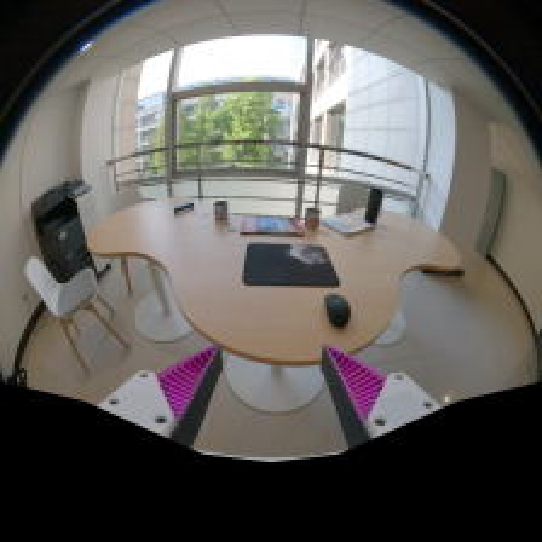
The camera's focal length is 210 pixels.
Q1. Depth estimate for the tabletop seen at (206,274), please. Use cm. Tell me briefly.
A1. From where the picture was taken, the tabletop seen at (206,274) is about 63.8cm away.

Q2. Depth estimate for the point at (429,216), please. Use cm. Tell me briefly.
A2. From where the picture was taken, the point at (429,216) is about 190.7cm away.

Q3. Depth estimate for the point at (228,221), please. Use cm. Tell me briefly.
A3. From where the picture was taken, the point at (228,221) is about 98.8cm away.

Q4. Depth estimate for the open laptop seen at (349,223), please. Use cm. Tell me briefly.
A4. From where the picture was taken, the open laptop seen at (349,223) is about 102.4cm away.

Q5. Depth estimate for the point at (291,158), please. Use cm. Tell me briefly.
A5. From where the picture was taken, the point at (291,158) is about 201.5cm away.

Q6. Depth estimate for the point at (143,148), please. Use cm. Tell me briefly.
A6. From where the picture was taken, the point at (143,148) is about 199.4cm away.

